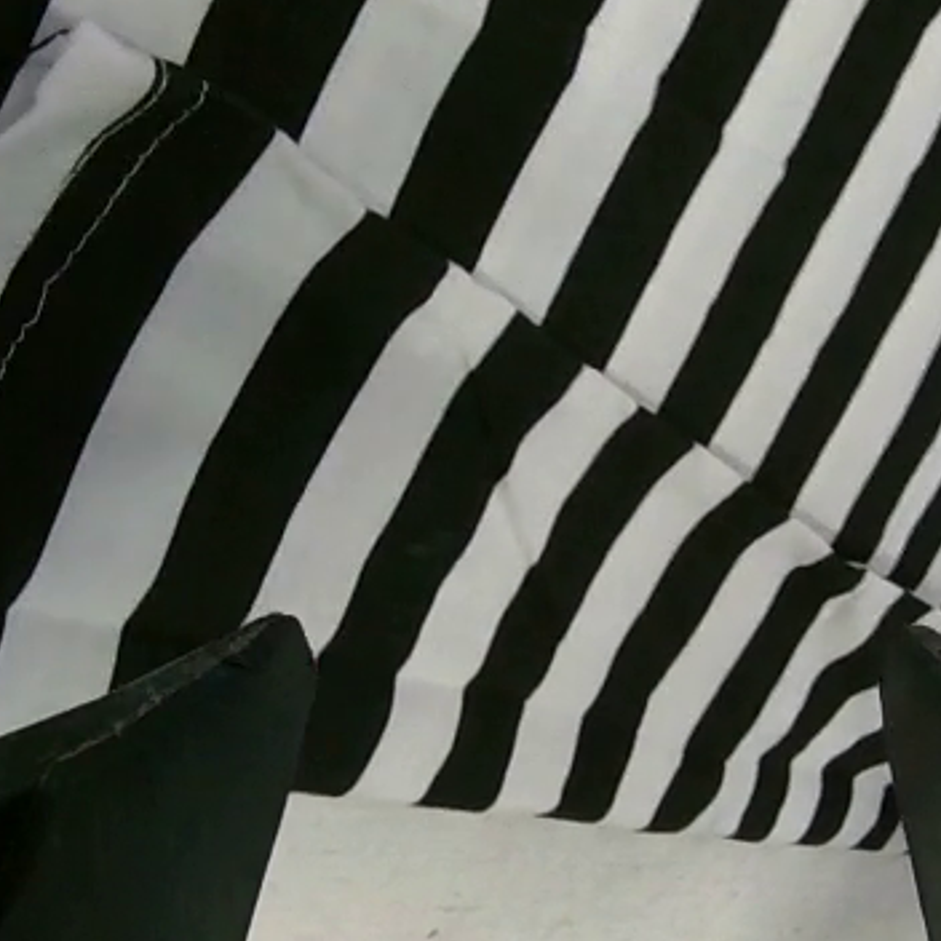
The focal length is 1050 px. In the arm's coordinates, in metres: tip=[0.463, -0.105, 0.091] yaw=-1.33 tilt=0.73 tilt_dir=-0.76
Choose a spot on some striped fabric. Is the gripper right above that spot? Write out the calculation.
Striped fabric: at (199, 399)
Going straight down, the gripper lands at: (367, 463)
Offset right in the picture ~ -0.028 m
Offset up in the picture ~ 0.020 m
Picture right, in the arm's axes = (cos(yaw), sin(yaw)) = (cos(-1.33), sin(-1.33)) = (0.238, -0.971)
Picture up, in the arm's axes = (-sin(yaw), cos(yaw)) = (0.971, 0.238)
Move = offset right * picture right + offset up * picture up = -0.028 * (0.238, -0.971) + 0.020 * (0.971, 0.238) = (0.013, 0.032) m
Target = tip + move = (0.463, -0.105) + (0.013, 0.032) = (0.476, -0.073) m
Length of the move = sqrt(0.013**2 + 0.032**2) = 0.035 m
Lined up (within 0.02 m)? 0.035 >= 0.02, so no
